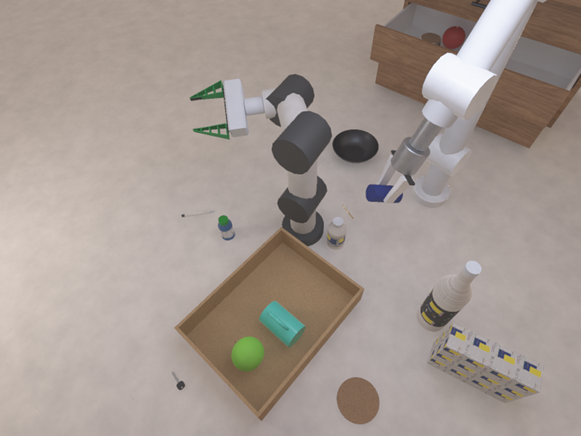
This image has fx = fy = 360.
the spot at pixel (35, 116) camera depth (cm) = 152
the spot at pixel (233, 310) camera depth (cm) = 100
the cylinder at (380, 193) range from camera (cm) = 87
sensor-to-bottle at (447, 298) distance (cm) = 79
farther of the spot at pixel (222, 56) and the spot at pixel (433, 158) = spot at pixel (222, 56)
the spot at pixel (207, 52) distance from viewpoint (cm) = 174
lens-to-spot at pixel (274, 190) distance (cm) = 124
straight-line distance the bottle at (447, 298) to the cylinder at (380, 193) (cm) = 28
